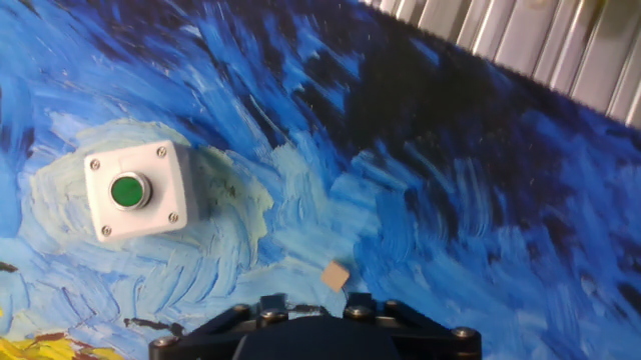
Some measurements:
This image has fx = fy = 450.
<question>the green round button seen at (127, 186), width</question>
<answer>0.9 inches</answer>
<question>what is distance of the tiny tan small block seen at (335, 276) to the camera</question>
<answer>15.5 inches</answer>
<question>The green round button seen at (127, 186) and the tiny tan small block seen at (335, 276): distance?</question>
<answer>7.2 inches</answer>
